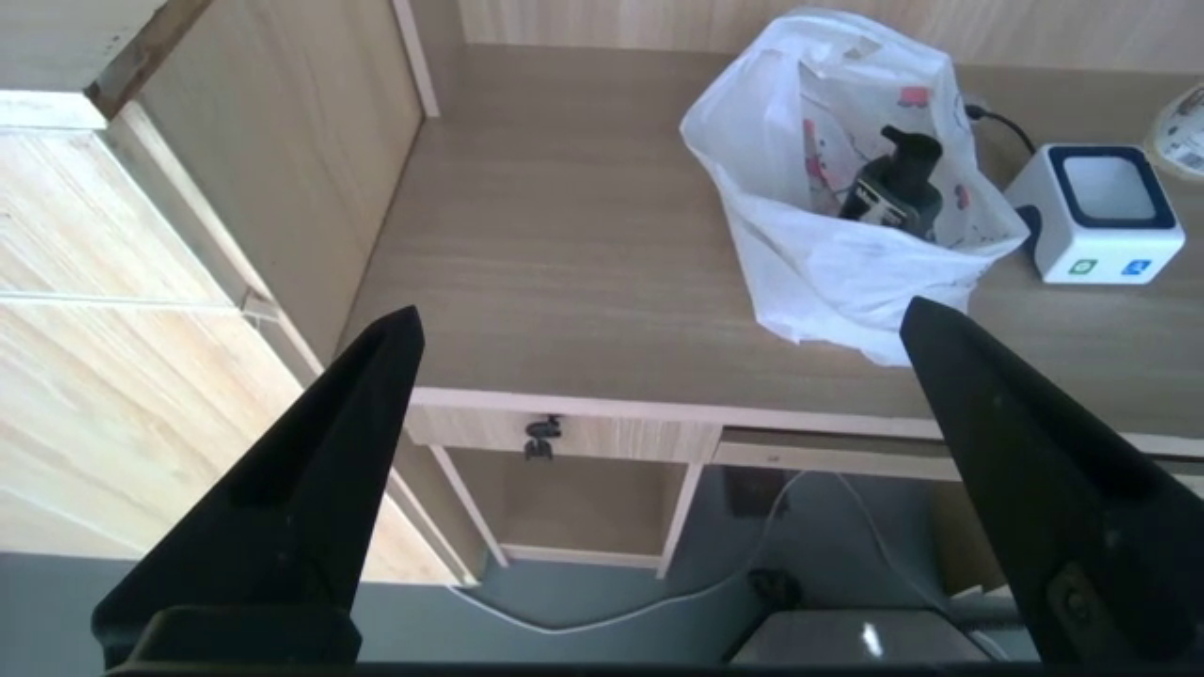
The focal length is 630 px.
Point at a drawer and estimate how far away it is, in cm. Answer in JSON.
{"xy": [444, 425], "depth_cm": 54.9}
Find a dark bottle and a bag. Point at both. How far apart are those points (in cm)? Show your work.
Dark bottle: pixel (892, 198), depth ≈ 45.2 cm
Bag: pixel (834, 78), depth ≈ 58.8 cm
Offset in the image plane ≈ 14.7 cm
Depth offset = 58.8 - 45.2 = 13.6 cm
Distance = √(offset in the image plane² + depth offset²) = √(14.7² + 13.6²) = 20.0 cm
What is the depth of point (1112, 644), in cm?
7.6
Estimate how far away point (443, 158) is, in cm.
61.4
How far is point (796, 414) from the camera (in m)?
0.460
